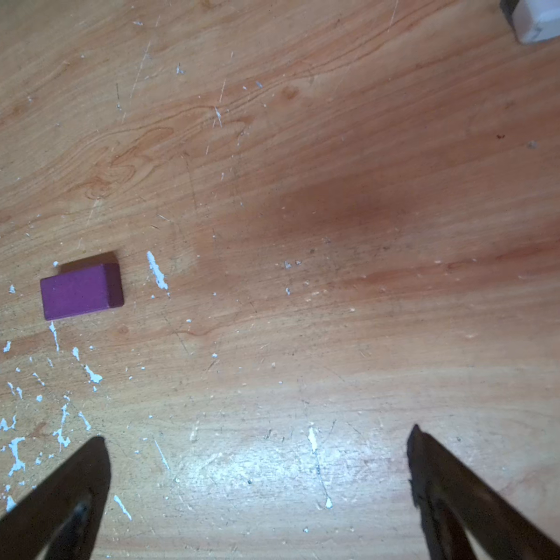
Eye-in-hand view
Are my fingertips within 8.8 inches of the purple block at (x=80, y=291)?
Answer:
yes
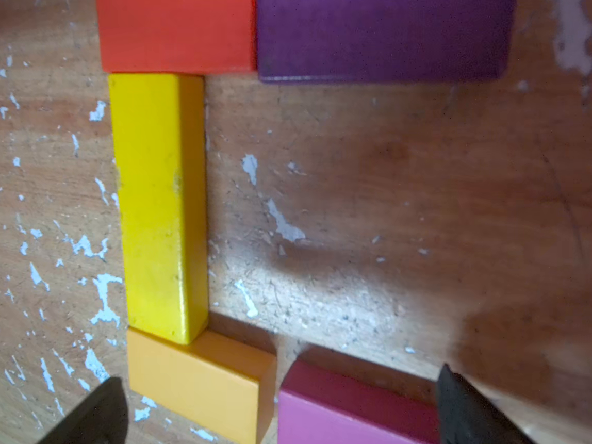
Are my fingertips within 3.3 inches of the orange block at (x=196, y=381)?
Answer:
yes
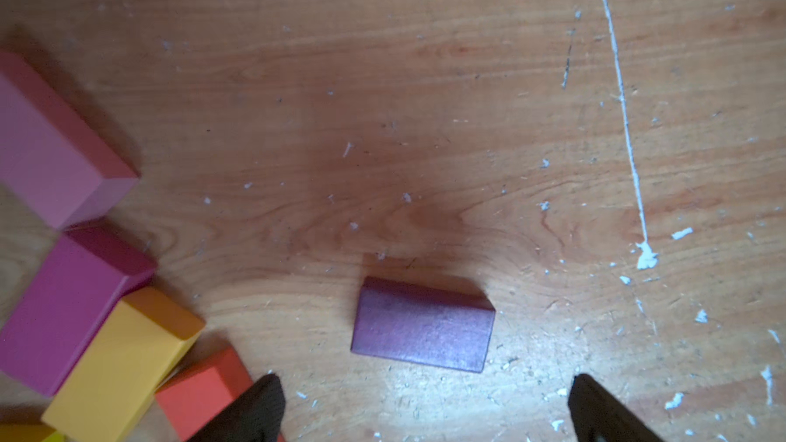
Are my fingertips within 3 inches of the small purple block at (x=422, y=324)?
Answer:
yes
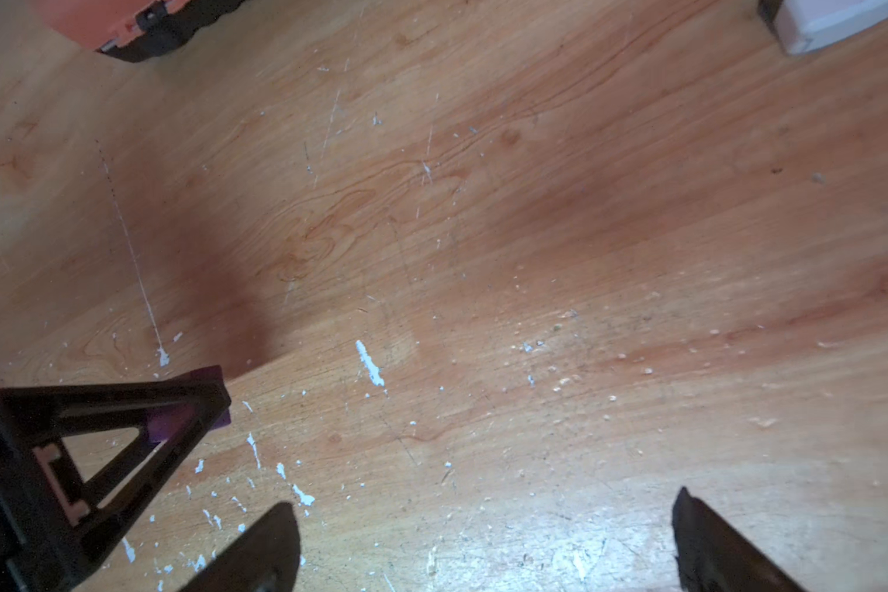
Are my fingertips within 3 inches of the purple block at (x=165, y=429)?
Answer:
no
